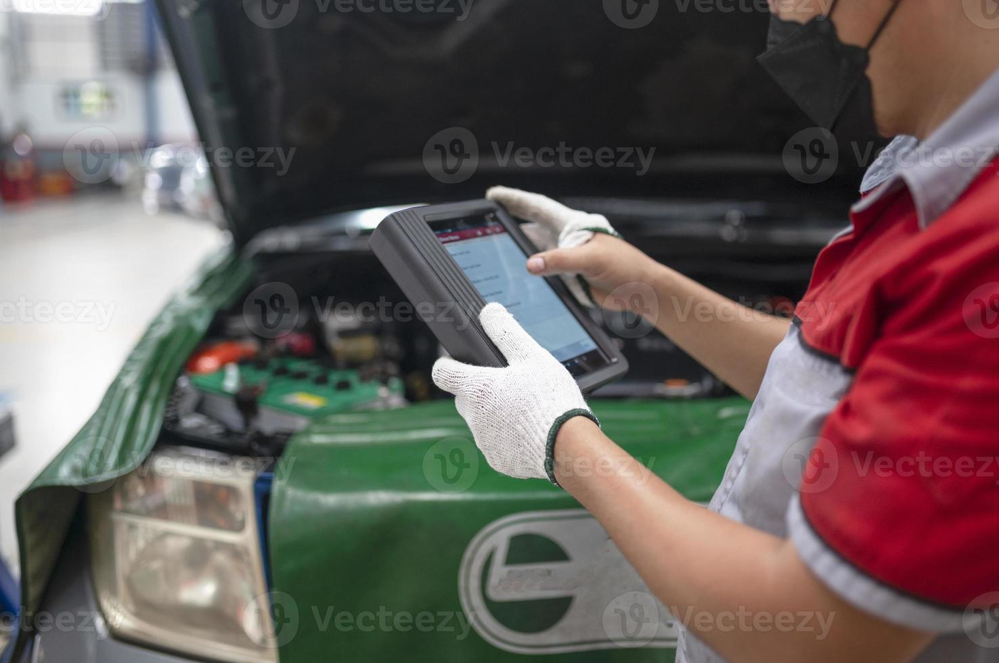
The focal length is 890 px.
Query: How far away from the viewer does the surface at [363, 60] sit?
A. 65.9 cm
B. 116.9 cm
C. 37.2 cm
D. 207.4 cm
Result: B
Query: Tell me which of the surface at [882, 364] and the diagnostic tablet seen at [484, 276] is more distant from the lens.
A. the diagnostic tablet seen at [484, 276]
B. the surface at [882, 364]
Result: A
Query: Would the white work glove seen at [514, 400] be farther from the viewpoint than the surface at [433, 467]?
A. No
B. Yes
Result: A
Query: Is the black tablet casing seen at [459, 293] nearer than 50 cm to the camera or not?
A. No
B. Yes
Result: A
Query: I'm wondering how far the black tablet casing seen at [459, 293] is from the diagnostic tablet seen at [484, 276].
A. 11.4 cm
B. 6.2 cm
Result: B
